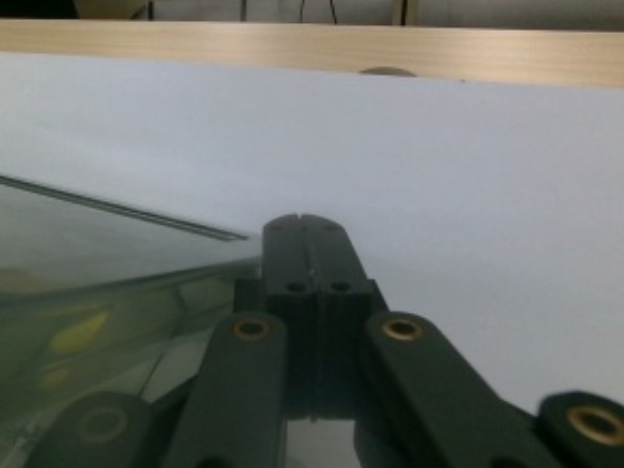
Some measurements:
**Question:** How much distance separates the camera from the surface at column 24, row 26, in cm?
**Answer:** 42.9

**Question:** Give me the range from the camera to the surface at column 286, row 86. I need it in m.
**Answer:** 0.284

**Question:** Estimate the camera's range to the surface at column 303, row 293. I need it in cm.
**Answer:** 8.3

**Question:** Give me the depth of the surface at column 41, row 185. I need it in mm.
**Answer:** 237

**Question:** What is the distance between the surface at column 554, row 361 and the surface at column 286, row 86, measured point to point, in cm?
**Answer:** 20.2

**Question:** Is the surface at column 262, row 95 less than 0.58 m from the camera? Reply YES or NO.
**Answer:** YES.

